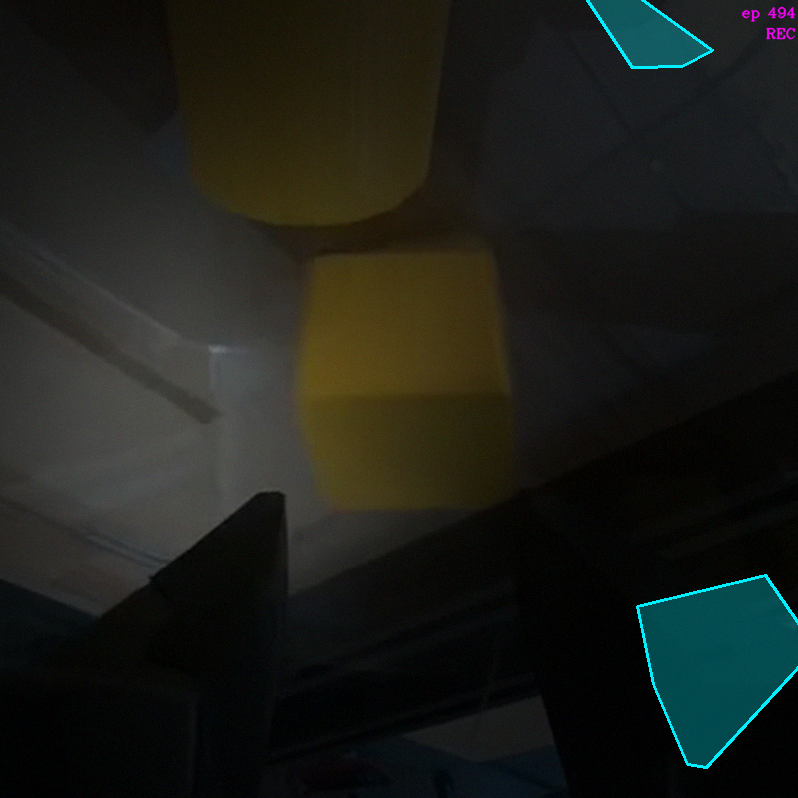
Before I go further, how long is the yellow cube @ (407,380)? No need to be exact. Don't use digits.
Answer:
Four centimetres
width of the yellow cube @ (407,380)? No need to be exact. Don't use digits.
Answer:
Three centimetres
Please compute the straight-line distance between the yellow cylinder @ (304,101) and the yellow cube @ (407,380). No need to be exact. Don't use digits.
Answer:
Four centimetres
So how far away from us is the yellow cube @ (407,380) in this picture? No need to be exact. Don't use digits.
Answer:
Ten centimetres
